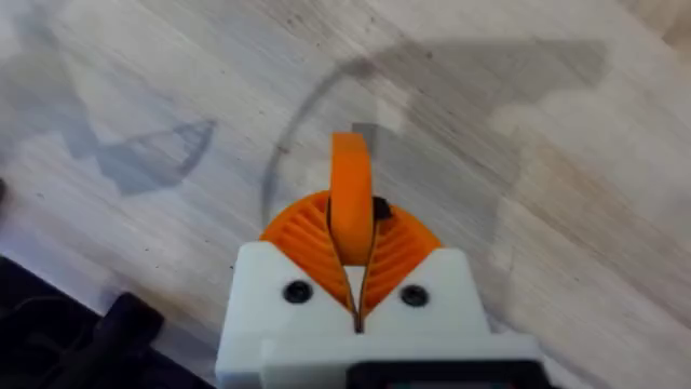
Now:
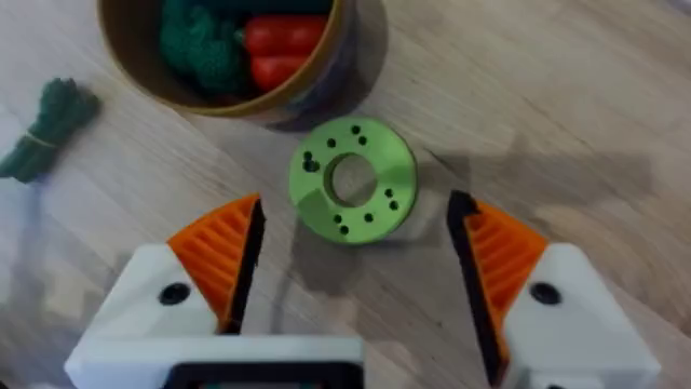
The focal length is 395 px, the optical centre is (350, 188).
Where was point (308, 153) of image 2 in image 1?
out of view
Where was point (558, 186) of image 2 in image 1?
out of view
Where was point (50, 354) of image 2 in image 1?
[19, 127]
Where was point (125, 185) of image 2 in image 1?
out of view
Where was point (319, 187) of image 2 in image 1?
out of view
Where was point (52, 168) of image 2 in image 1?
out of view
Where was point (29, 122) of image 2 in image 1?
out of view
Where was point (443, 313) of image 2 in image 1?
[436, 47]
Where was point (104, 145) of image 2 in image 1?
out of view
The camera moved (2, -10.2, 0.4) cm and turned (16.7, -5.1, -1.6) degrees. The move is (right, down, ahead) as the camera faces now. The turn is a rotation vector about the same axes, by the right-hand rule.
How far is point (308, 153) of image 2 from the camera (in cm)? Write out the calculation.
Same point in image 1: out of view, so can't triangulate
Depth by eye ≈ 28.0 cm
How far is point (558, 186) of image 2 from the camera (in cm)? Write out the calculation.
Same point in image 1: out of view, so can't triangulate
Depth by eye ≈ 26.4 cm
